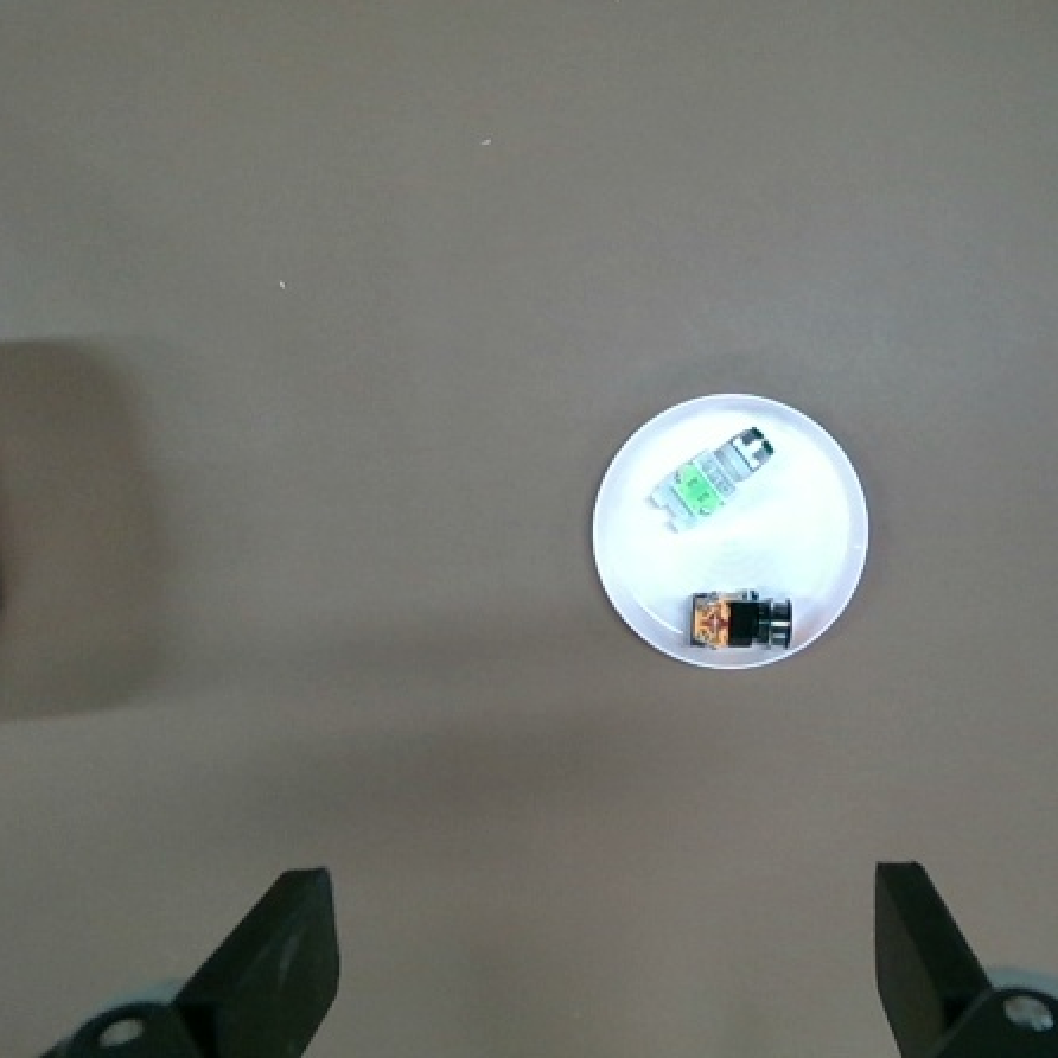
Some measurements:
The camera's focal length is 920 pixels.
Determine whether the white plate at (817, 504) must move left or right to become horizontally centred in the image.
a) right
b) left
Answer: b) left
Can you confirm whether the white plate at (817, 504) is narrower than 0.1 m?
a) No
b) Yes
Answer: a) No
Choose right or left: which way should the orange switch move to be centred horizontally in this photo?
a) right
b) left
Answer: b) left
